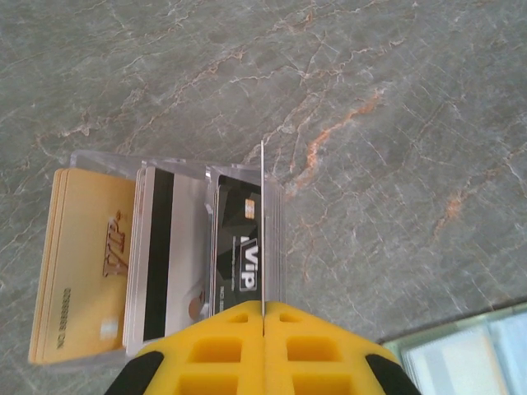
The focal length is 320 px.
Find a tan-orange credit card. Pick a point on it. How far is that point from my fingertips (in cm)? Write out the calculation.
Where the fingertips would meet: pixel (263, 318), depth ≈ 9.4 cm
Tan-orange credit card: pixel (79, 312), depth ≈ 14.5 cm
Ahead = object depth - fingertip depth = 14.5 - 9.4 = 5.1 cm
Right of the fingertips ≈ -8.3 cm
Down from the fingertips ≈ 1.7 cm
Distance = sqrt(ahead^2 + right^2 + down^2) = sqrt(5.1^2 + (-8.3)^2 + 1.7^2) = 9.9 cm
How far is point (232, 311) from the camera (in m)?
0.08
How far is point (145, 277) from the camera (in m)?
0.16
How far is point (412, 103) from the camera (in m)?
0.26
